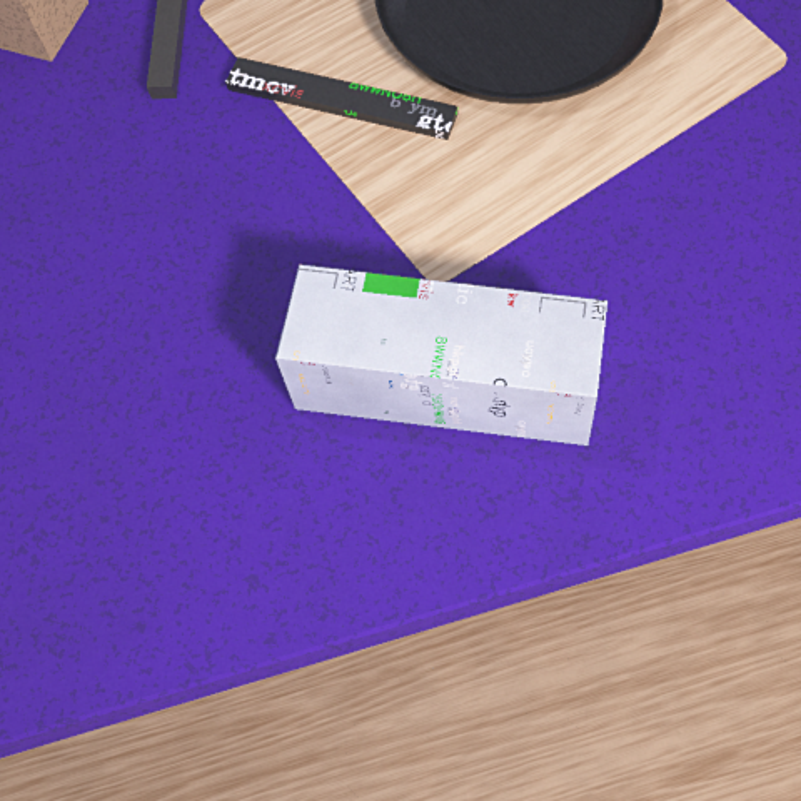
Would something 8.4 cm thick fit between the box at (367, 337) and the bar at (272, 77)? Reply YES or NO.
YES
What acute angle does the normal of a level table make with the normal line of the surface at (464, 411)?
90 degrees
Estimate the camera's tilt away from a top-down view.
26 degrees
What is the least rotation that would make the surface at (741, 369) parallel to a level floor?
0 degrees
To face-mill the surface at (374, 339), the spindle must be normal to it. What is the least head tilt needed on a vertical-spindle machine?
0 degrees
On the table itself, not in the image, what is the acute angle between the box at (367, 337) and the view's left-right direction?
10 degrees
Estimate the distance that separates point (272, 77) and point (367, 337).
24.2 cm
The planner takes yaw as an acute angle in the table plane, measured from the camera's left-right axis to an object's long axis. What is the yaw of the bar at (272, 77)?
18 degrees
